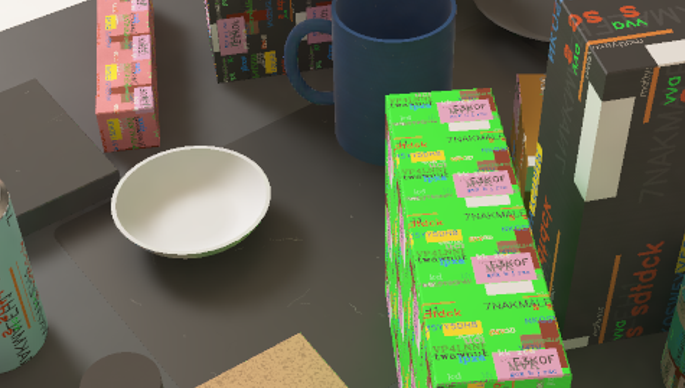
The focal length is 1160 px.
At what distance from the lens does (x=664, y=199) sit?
25.73 inches

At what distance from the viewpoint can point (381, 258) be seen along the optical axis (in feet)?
2.594

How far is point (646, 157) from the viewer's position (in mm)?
628

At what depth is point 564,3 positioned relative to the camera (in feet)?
2.062

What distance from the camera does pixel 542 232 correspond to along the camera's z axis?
72.4cm

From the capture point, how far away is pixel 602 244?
0.668m

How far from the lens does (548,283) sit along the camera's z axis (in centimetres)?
72.9

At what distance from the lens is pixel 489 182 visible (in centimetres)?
60.3

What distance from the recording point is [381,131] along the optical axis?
83.9 cm
